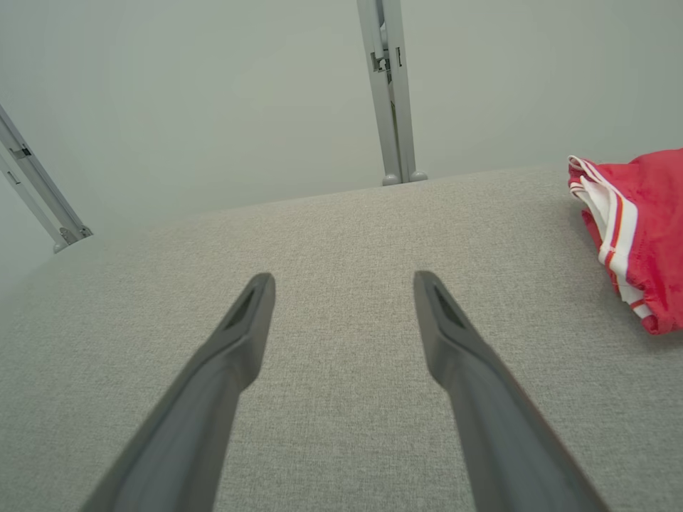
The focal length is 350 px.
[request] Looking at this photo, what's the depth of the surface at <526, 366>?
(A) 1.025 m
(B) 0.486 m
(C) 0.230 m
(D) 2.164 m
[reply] (C)
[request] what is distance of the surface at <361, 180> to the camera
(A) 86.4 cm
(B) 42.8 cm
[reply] (A)
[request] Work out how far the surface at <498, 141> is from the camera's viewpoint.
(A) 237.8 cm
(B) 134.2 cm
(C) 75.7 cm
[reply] (C)
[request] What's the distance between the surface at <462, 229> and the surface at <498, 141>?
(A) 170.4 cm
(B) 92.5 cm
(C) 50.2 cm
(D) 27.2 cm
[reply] (C)
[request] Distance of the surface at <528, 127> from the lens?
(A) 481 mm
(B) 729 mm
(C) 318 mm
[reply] (B)
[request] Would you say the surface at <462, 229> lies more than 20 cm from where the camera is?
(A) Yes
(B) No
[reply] (A)
